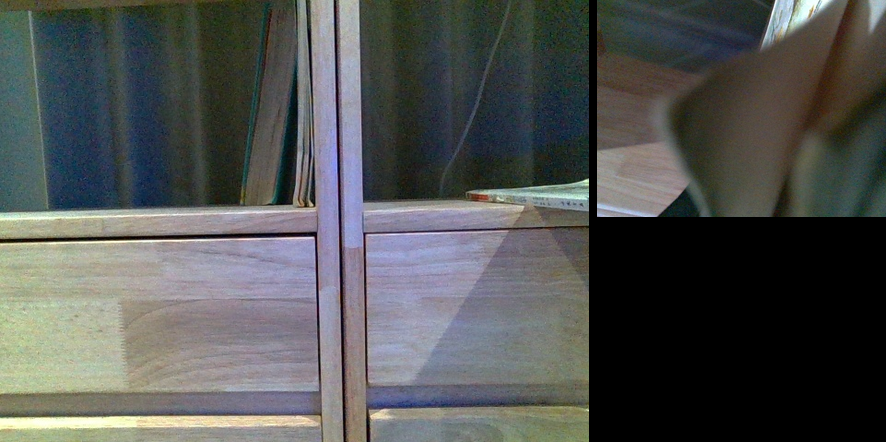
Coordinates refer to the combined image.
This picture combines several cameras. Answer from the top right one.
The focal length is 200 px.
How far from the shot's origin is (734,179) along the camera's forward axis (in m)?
0.081

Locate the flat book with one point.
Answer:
[793,16]

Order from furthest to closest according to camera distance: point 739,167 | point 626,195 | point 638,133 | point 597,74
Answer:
1. point 597,74
2. point 638,133
3. point 626,195
4. point 739,167

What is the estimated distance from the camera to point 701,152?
0.084 m

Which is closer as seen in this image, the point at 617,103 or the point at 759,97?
the point at 759,97

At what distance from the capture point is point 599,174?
24.5 centimetres

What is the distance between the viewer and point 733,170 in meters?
0.083

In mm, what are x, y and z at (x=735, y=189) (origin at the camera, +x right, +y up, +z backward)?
(-2, -34, -80)

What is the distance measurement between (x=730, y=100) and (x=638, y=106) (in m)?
0.306

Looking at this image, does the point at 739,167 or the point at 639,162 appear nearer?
the point at 739,167

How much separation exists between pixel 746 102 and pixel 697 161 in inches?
1.40

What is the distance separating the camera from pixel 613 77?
380mm

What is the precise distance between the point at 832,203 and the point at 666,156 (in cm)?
26.0

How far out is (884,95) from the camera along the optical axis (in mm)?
100

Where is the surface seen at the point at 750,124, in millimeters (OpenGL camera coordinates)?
(4, -8, -93)

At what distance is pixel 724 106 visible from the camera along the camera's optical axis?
95 millimetres

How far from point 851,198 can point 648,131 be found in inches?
12.16

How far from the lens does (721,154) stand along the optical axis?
0.085 meters
